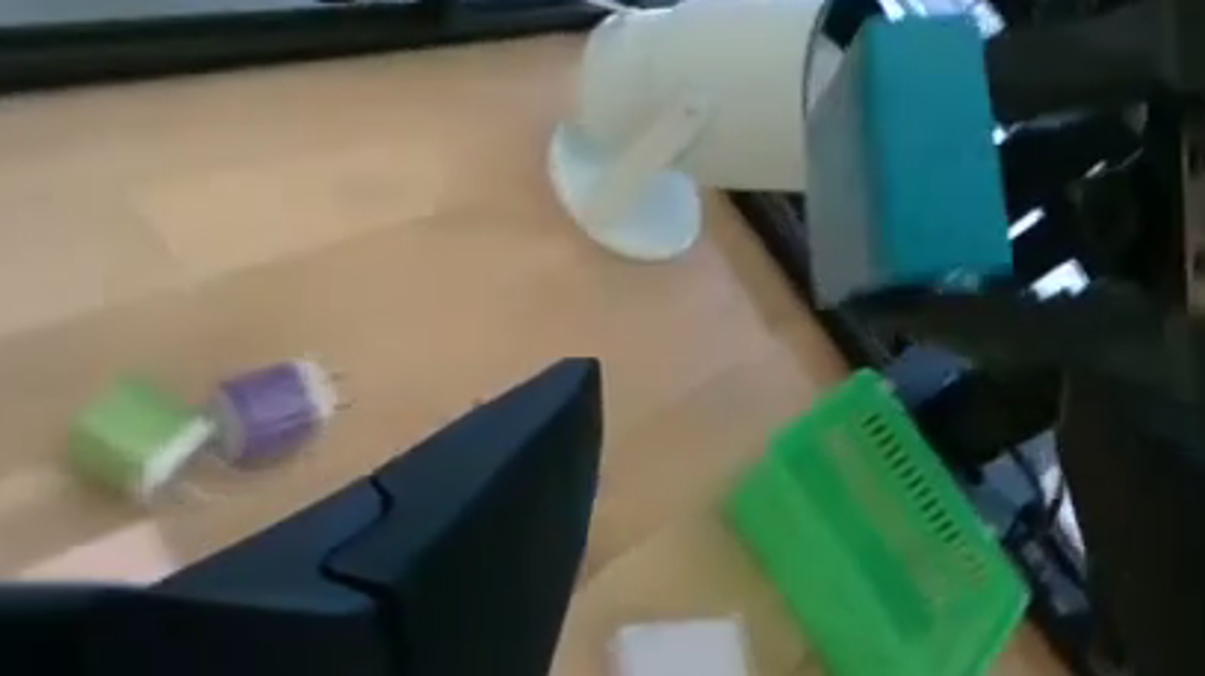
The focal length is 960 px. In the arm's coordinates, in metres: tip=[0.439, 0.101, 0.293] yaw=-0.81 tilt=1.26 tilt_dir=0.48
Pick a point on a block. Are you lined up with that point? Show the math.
Block: at (908, 184)
Spot straight below the gripper: below the picture
Offset right in the picture ≈ 0.003 m
Offset up in the picture ≈ 0.026 m
Picture right, in the arm's axes = (cos(yaw), sin(yaw)) = (cos(-0.81), sin(-0.81)) = (0.689, -0.724)
Picture up, in the arm's axes = (-sin(yaw), cos(yaw)) = (0.724, 0.689)
Move = offset right * picture right + offset up * picture up = 0.003 * (0.689, -0.724) + 0.026 * (0.724, 0.689) = (0.021, 0.016) m
Target = tip + move = (0.439, 0.101) + (0.021, 0.016) = (0.460, 0.117) m
Length of the move = sqrt(0.021^2 + 0.016^2) = 0.026 m
Lined up (within 0.02 m)? 0.026 >= 0.02, so no
